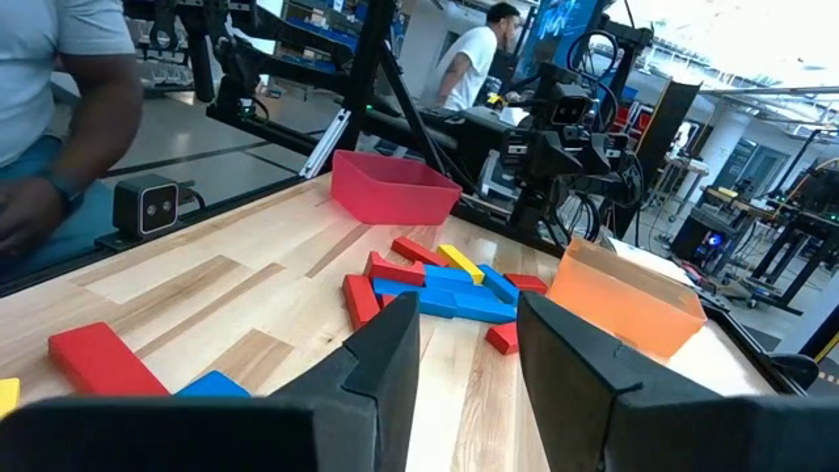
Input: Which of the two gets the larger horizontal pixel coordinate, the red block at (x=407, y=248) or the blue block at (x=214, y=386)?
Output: the red block
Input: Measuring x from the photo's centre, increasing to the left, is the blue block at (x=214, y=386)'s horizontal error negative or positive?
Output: positive
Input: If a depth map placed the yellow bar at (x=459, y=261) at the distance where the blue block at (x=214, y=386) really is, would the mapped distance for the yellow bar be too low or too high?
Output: too low
